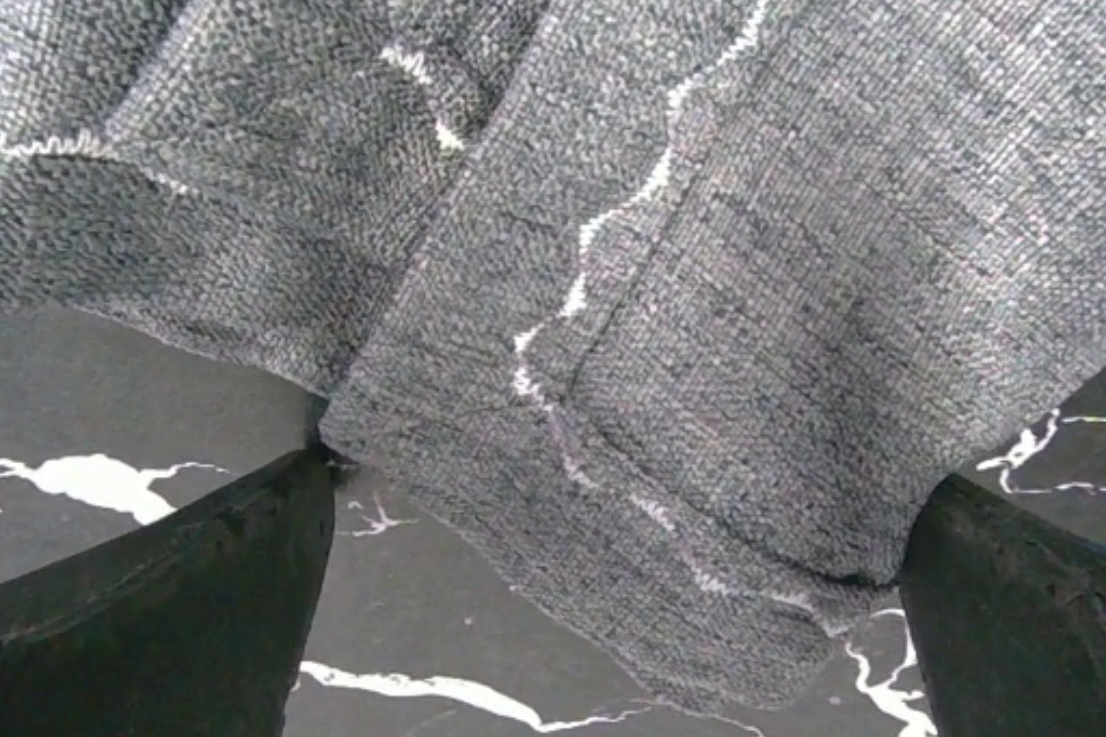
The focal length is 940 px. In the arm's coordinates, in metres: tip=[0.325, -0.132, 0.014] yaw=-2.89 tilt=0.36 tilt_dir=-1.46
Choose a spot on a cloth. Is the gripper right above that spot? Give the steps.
Cloth: pixel (679, 150)
Going straight down, the gripper lands at: (605, 465)
Gap right in the picture ≈ 0.008 m
Gap up in the picture ≈ 0.056 m
Picture right, in the arm's axes = (cos(yaw), sin(yaw)) = (cos(-2.89), sin(-2.89)) = (-0.969, -0.249)
Picture up, in the arm's axes = (-sin(yaw), cos(yaw)) = (0.249, -0.969)
Move = gap right · picture right + gap up · picture up = 0.008 · (-0.969, -0.249) + 0.056 · (0.249, -0.969) = (0.006, -0.056) m
Goal = tip + move = (0.325, -0.132) + (0.006, -0.056) = (0.331, -0.188) m
Length of the move = √(0.006² + (-0.056)²) = 0.056 m
Lined up (within 0.02 m)? 0.056 ≥ 0.02, so no
